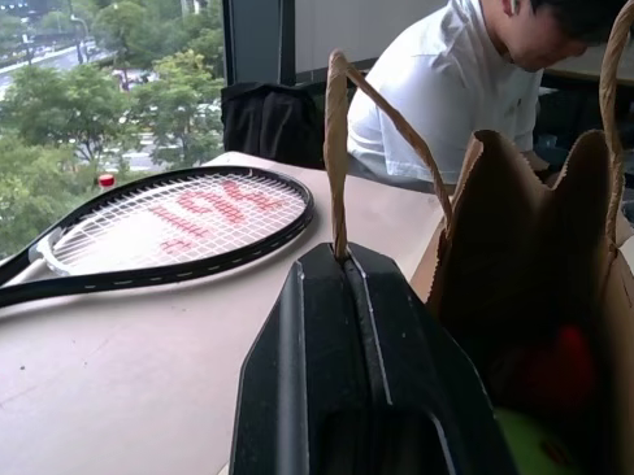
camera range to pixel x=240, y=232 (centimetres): 61
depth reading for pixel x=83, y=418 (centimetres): 37
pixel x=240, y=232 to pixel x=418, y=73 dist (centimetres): 46
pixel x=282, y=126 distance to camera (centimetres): 102
